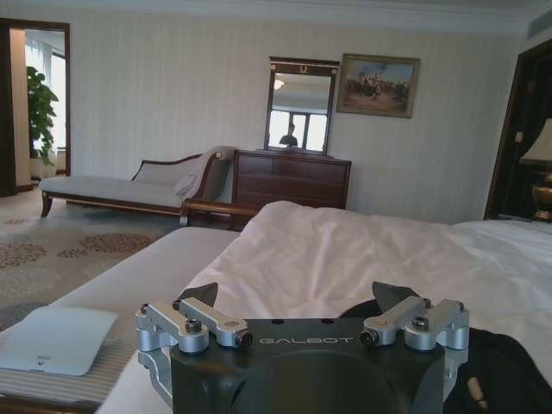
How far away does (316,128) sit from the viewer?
12.174ft

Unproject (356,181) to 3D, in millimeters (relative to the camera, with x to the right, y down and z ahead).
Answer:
(883, -330, 3783)

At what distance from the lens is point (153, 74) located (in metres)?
3.811

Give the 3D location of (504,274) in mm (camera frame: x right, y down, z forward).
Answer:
(684, 191, 1014)

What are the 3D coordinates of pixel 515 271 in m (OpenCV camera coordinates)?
(0.736, 0.185, 1.043)

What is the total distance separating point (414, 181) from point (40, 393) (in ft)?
12.184

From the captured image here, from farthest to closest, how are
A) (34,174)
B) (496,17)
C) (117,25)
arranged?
(34,174), (117,25), (496,17)

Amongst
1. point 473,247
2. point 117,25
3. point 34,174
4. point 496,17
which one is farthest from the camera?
point 34,174

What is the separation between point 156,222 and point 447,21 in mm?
3651

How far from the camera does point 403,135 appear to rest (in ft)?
11.966

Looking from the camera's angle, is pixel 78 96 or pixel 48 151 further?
pixel 48 151

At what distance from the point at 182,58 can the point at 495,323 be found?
390.5 centimetres

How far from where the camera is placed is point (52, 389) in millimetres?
622

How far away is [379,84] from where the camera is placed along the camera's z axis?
3.576 m

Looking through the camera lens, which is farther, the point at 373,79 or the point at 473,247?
the point at 373,79

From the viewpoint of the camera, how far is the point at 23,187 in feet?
14.801

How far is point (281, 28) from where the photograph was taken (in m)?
3.584

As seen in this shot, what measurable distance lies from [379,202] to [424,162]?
0.633 meters

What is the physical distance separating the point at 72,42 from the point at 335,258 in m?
4.319

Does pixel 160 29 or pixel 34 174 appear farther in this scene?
pixel 34 174

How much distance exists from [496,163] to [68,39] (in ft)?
16.042

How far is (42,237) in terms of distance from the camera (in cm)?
282.1

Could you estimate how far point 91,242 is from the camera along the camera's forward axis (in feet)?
9.268
